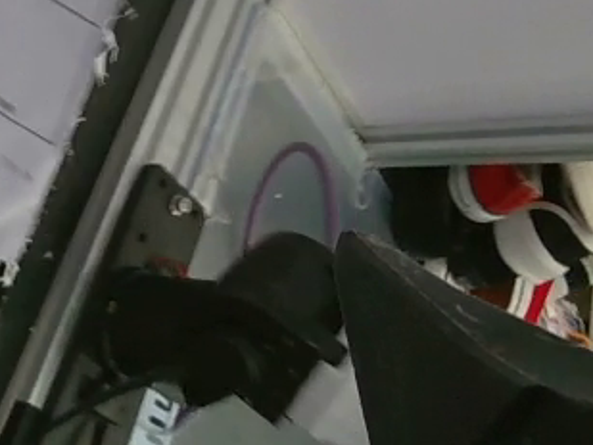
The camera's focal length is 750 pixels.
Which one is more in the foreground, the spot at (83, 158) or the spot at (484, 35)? the spot at (83, 158)
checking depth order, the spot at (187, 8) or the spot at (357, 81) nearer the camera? the spot at (187, 8)
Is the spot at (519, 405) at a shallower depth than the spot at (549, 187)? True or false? true
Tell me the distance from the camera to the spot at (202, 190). approximately 52.8 centimetres
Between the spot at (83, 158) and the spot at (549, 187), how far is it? approximately 47.4 centimetres
